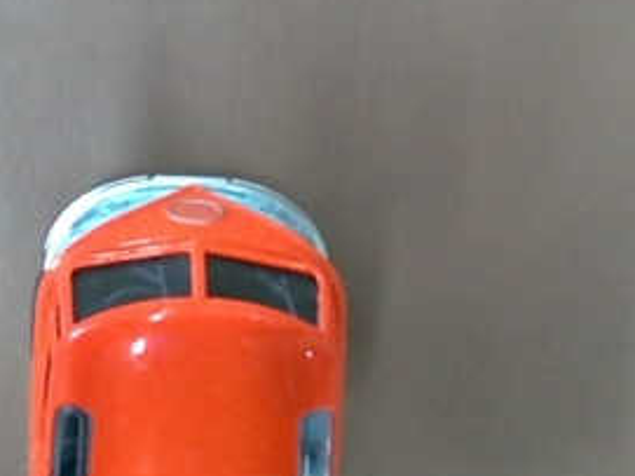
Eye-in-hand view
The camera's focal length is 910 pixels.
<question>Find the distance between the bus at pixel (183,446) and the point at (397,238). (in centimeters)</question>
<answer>~6.6 cm.</answer>
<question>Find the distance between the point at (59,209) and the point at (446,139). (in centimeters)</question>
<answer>~7.3 cm.</answer>
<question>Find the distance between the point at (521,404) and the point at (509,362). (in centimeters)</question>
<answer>~0.9 cm.</answer>
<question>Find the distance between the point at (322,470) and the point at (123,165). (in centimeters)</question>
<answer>~6.6 cm.</answer>
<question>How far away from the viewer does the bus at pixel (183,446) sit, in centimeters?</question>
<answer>~12.4 cm.</answer>
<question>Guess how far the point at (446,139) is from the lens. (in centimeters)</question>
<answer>~17.2 cm.</answer>
